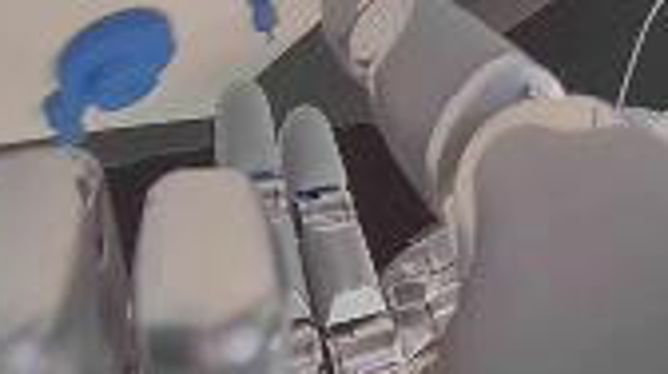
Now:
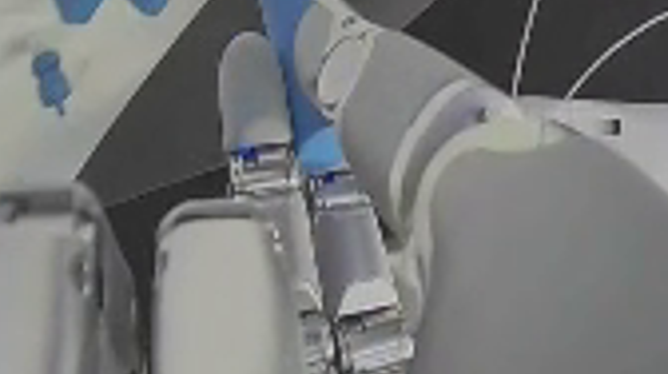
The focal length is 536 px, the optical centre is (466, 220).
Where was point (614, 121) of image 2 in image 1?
out of view
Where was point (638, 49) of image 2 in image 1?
out of view
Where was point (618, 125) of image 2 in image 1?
out of view
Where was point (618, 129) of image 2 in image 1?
out of view
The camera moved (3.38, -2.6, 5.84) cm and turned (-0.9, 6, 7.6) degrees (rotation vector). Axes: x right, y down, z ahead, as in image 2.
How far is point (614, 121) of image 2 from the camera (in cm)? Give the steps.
Match in image 1: out of view, so can't triangulate
Depth ~ 31.7 cm
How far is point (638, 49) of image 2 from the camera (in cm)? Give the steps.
Match in image 1: out of view, so can't triangulate
Depth ~ 64.5 cm
